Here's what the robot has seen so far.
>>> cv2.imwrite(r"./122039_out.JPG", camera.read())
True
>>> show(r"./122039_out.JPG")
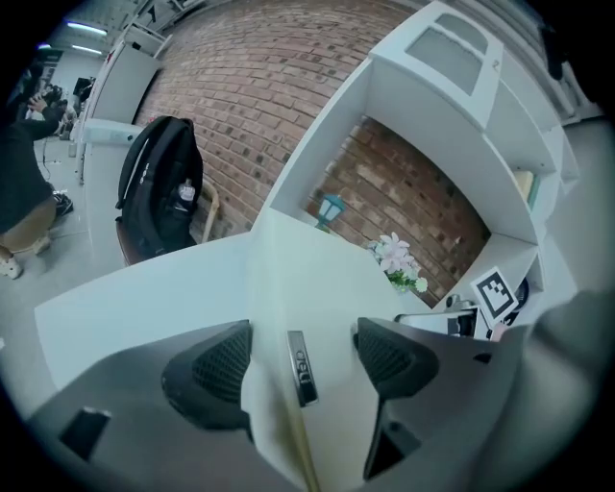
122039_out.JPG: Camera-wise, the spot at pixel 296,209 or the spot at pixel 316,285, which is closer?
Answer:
The spot at pixel 316,285.
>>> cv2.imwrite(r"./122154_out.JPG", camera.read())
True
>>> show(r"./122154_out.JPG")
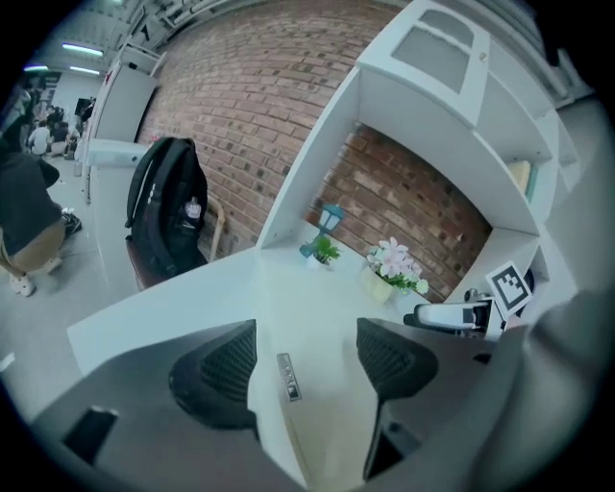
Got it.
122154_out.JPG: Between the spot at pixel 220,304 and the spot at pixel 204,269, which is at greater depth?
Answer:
The spot at pixel 204,269.
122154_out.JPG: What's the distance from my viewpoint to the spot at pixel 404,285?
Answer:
351 millimetres.
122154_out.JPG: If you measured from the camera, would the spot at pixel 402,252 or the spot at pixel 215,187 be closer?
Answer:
The spot at pixel 402,252.
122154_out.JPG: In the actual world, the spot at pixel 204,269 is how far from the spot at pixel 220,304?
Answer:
79 millimetres.
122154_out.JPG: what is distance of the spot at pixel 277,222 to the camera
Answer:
362 millimetres.
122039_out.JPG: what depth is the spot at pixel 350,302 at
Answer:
108 millimetres.
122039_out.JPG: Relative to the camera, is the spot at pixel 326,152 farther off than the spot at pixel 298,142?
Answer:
No.
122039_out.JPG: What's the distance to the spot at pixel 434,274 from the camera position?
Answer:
534 millimetres.
